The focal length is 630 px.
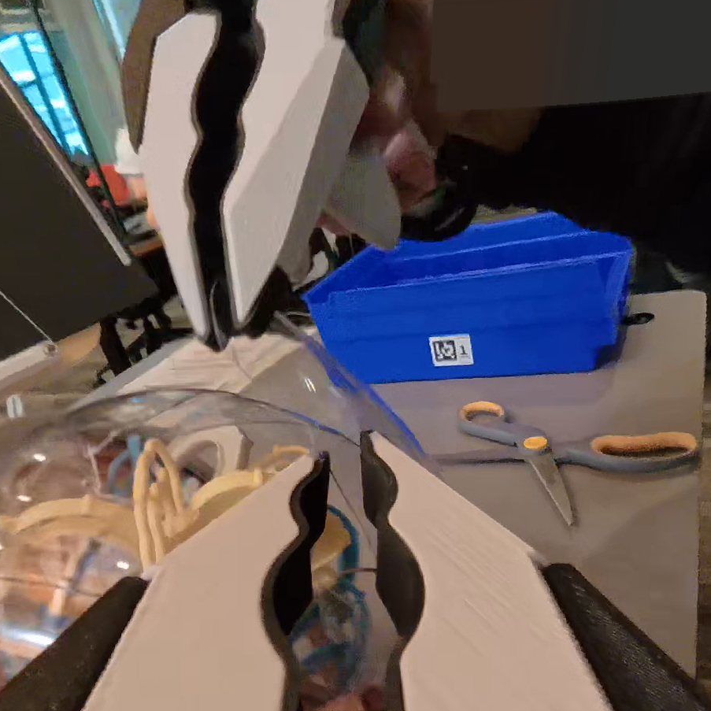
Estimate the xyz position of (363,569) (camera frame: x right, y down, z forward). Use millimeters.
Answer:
(2, 57, 160)

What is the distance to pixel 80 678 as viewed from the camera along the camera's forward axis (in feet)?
0.23

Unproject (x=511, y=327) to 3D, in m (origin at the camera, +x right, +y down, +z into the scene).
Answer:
(0.142, -0.019, 0.604)

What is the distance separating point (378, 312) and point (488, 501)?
261 millimetres

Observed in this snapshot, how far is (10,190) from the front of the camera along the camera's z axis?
599 mm

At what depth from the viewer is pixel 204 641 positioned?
76mm

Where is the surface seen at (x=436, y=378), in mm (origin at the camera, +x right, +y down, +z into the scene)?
(82, 29, 662)

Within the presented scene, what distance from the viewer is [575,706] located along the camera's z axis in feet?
0.22

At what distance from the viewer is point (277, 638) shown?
0.251 ft

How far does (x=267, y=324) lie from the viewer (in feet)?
0.49

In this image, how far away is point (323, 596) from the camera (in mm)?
144

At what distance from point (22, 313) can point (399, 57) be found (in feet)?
1.45

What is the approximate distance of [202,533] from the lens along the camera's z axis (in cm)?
10.0

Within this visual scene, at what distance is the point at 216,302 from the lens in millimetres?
151

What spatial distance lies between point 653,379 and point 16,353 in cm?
53.9
